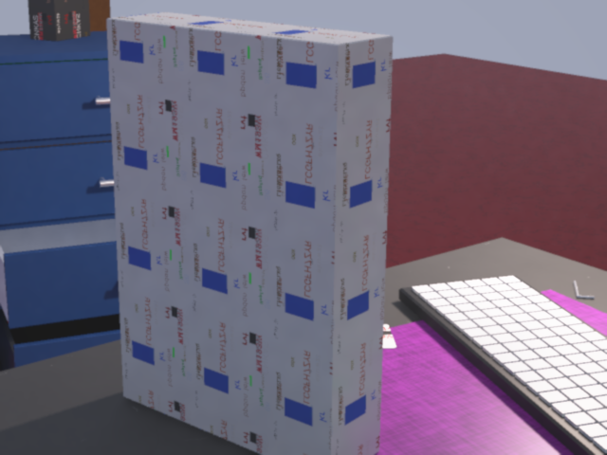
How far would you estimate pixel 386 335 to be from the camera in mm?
981

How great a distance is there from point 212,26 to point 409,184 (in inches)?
124.22

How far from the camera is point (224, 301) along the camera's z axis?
29.87 inches

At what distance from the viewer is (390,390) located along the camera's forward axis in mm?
874

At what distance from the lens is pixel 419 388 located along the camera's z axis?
2.879 feet

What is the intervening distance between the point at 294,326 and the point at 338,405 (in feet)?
0.198

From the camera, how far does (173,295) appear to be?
2.597 ft

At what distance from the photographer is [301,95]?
0.672 meters

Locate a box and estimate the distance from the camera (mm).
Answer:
(252, 227), 724 mm

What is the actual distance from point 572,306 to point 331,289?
439mm

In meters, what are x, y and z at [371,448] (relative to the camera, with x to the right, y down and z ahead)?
(0.048, 0.158, 0.767)

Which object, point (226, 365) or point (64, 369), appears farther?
point (64, 369)

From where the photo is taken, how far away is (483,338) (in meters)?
0.936

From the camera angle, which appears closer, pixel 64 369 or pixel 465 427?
pixel 465 427

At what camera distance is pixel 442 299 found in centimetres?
102.7

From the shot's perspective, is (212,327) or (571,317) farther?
(571,317)

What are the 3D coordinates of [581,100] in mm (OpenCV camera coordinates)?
(1417, -649, 5480)

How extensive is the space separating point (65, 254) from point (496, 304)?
0.953 meters
